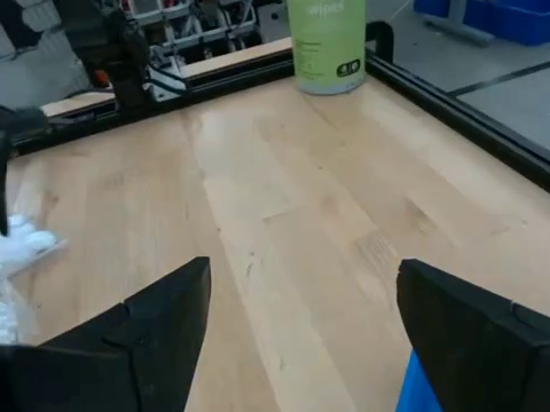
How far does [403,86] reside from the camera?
0.511 metres

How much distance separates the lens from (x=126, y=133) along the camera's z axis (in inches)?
21.85

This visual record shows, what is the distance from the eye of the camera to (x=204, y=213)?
1.290 ft

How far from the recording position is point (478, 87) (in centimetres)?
207.3

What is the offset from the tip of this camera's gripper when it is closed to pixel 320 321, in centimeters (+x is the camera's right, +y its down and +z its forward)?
(2.7, 6.8, 17.2)

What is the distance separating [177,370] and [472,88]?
7.823ft

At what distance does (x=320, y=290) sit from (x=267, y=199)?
127 millimetres

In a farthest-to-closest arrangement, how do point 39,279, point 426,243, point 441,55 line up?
point 441,55 → point 39,279 → point 426,243

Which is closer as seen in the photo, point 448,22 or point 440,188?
point 440,188

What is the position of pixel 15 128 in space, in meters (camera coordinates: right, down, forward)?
(-0.202, -0.060, 0.281)

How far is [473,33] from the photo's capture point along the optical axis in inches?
98.12

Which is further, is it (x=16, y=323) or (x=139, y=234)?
(x=139, y=234)

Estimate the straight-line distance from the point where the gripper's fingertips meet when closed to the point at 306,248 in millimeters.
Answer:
229

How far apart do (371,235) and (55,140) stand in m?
0.491

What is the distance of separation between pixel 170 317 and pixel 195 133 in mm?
478

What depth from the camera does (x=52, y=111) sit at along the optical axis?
2.049 feet

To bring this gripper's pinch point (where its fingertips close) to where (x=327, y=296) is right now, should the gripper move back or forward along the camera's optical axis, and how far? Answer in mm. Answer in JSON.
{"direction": "forward", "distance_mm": 188}

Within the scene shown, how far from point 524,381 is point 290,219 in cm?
30.9

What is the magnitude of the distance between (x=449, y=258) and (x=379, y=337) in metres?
0.095

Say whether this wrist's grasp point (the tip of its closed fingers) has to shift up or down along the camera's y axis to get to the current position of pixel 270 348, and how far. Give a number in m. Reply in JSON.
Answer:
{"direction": "down", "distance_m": 0.085}

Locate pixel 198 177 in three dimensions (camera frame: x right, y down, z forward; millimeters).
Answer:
(-92, -34, 443)

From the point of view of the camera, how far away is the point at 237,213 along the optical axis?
0.385 metres

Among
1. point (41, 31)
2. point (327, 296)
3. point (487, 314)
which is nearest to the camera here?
point (487, 314)

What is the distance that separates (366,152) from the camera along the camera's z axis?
1.417ft

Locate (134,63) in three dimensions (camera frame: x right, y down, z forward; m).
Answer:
(-0.208, -0.211, 0.540)

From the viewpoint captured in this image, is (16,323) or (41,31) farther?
(41,31)

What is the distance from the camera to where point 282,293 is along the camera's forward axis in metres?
0.305
